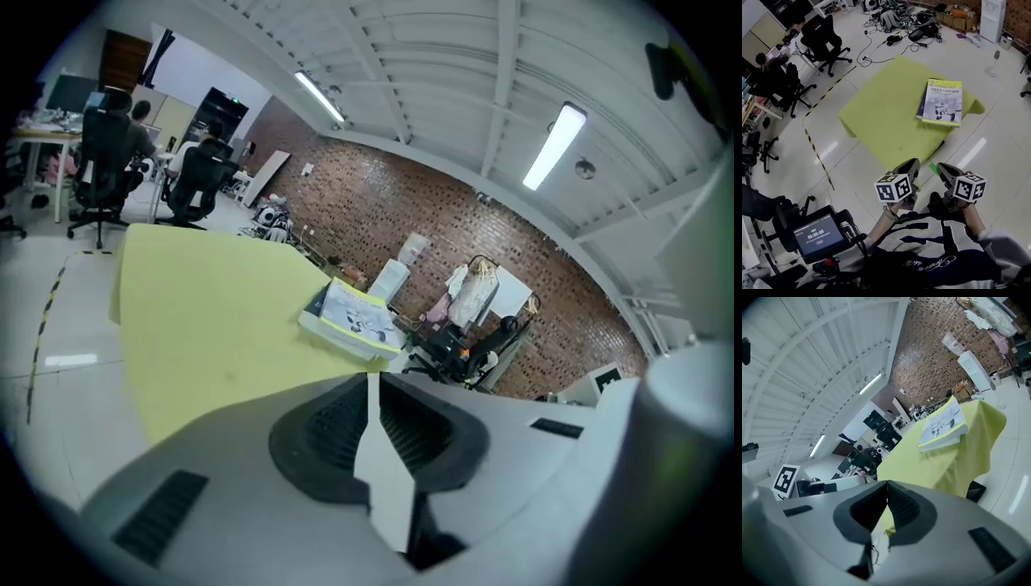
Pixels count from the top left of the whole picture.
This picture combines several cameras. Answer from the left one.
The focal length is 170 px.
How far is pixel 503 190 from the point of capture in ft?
6.656

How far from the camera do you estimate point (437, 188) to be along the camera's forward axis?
2387mm

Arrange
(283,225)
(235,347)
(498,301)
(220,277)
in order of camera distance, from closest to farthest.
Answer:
(235,347), (220,277), (498,301), (283,225)

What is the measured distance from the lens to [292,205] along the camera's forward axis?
3.387 metres

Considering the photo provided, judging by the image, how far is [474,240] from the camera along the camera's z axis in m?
2.259

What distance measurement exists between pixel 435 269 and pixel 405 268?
0.519m

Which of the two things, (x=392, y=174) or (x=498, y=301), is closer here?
(x=498, y=301)

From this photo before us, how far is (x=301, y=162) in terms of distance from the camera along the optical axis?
3.317 meters

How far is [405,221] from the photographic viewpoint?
8.497 ft

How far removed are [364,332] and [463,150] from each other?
10.578ft

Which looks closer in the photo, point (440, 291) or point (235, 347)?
point (235, 347)

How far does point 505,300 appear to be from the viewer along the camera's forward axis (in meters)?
1.821

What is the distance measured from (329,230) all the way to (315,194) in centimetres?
93.6

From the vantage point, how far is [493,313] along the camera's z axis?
7.125 feet

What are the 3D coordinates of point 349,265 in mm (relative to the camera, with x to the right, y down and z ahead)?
(-363, -450, 2936)

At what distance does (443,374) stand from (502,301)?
1154 millimetres

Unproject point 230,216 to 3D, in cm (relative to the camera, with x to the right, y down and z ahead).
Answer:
(-262.1, -139.1, 256.9)
